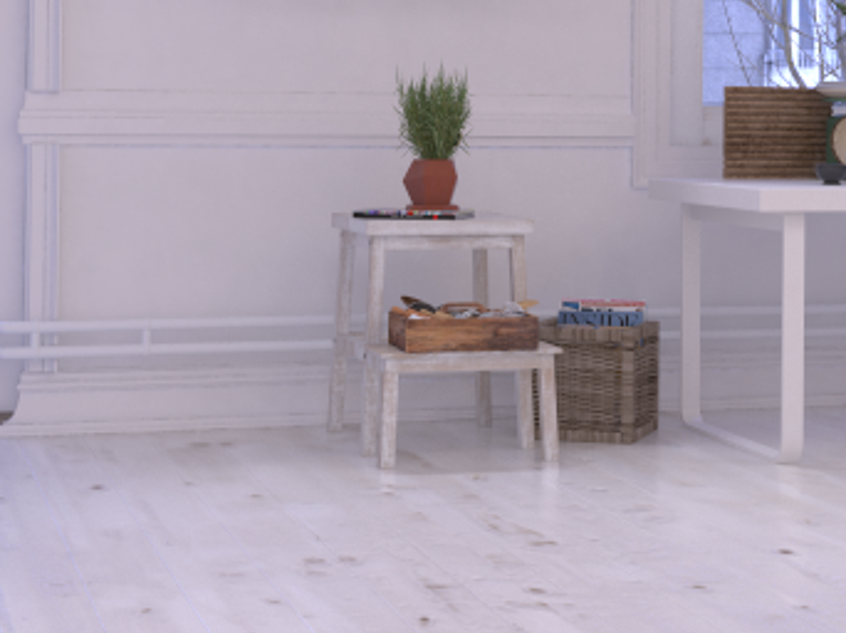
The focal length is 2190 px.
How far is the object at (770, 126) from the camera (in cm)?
562.9
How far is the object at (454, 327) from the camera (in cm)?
495.3
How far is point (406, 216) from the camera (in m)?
5.155
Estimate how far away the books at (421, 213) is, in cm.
516.0
